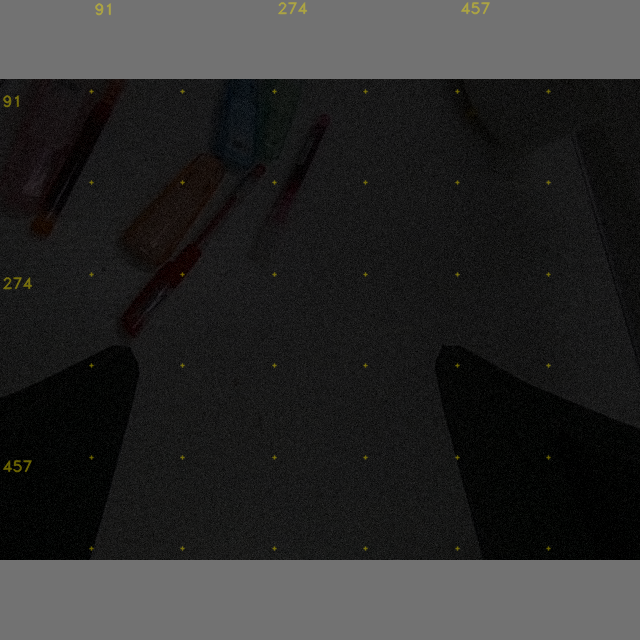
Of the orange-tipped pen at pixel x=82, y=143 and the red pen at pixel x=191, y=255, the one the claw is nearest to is the red pen.
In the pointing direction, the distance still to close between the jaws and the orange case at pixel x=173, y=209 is 14 cm.
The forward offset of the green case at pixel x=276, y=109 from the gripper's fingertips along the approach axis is 25 cm.
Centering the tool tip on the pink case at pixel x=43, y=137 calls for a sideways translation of 13 cm left.
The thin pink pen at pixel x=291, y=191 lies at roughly 35 cm from the camera.
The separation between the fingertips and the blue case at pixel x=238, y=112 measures 24 cm.
